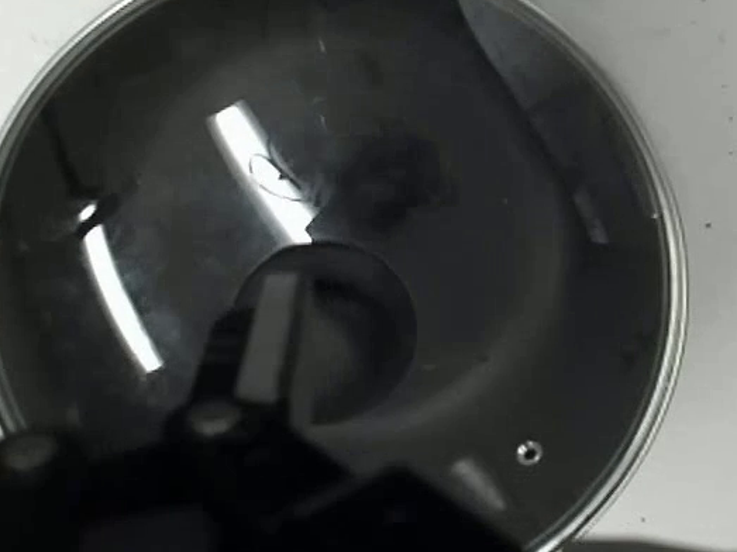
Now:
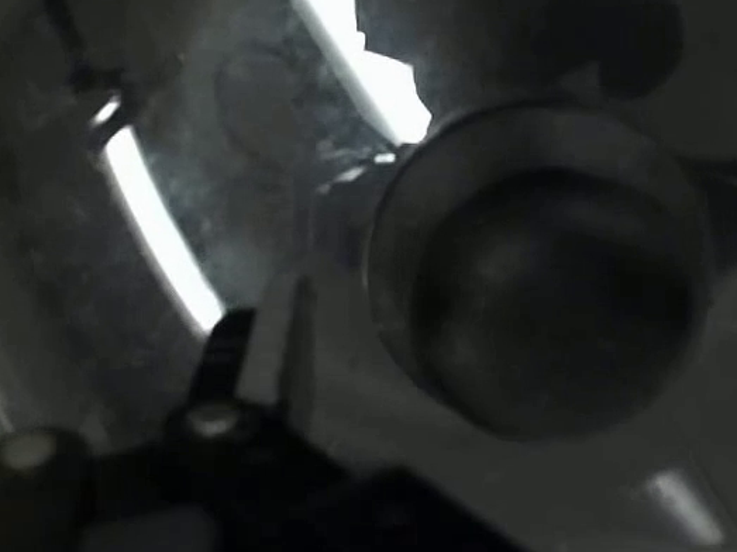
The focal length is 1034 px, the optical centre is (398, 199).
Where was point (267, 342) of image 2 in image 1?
on the gripper
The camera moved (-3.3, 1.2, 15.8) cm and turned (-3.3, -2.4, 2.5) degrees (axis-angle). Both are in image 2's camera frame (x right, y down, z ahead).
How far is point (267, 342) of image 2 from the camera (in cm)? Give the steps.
Same point in image 1: it moves with the camera, so can't triangulate
Depth ≈ 13.5 cm
